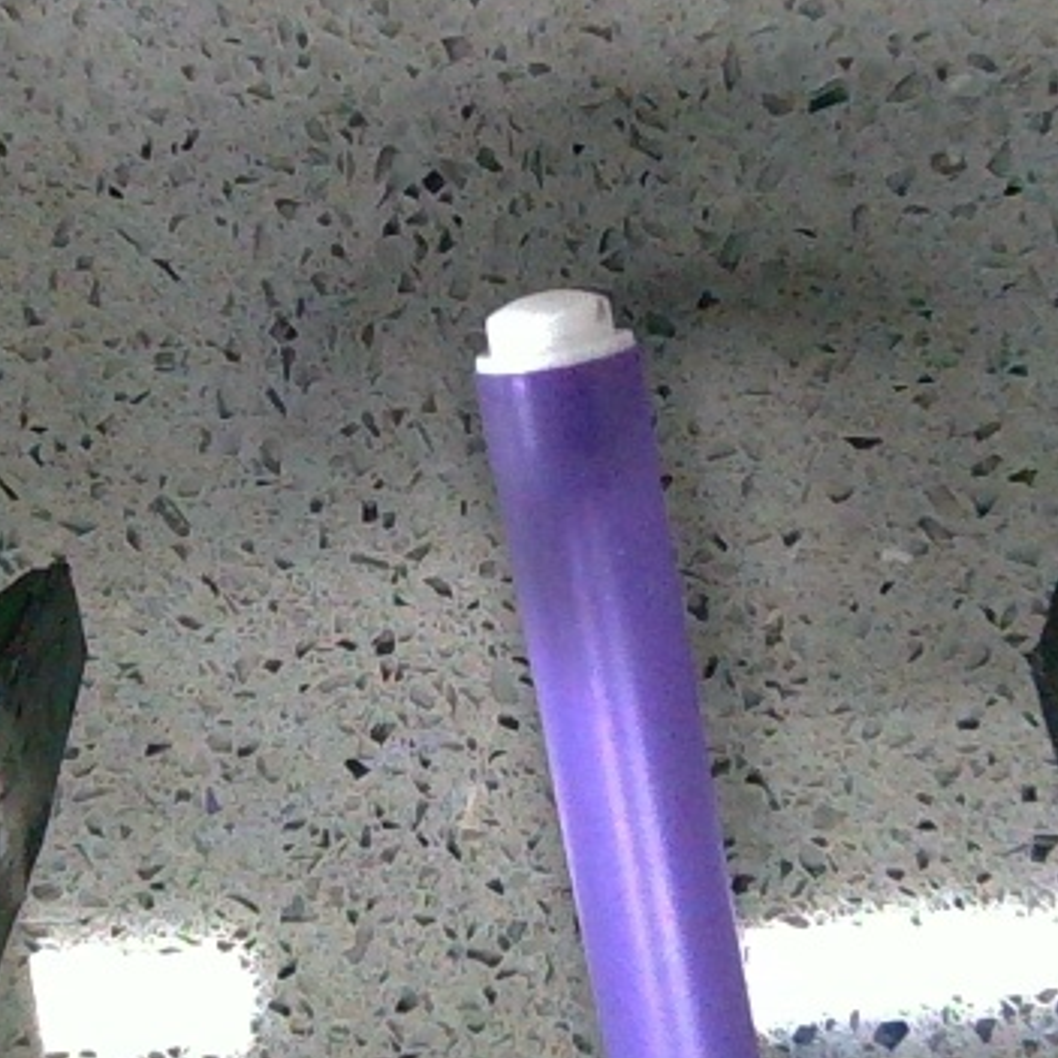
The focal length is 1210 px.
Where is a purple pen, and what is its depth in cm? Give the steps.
Pixel: (607, 652)
Endpoints: (537, 698), (694, 672)
Apparent size = √((694 − 537)² + (698 − 672)²) = 159 px
True size ≈ 1.5 cm
Distance from the camera = focal length × true size ÷ apparent size = 1210 × 1.5 ÷ 159 = 11.4 cm
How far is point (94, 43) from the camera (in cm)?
12.2
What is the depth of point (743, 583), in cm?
12.1
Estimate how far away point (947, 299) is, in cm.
11.6
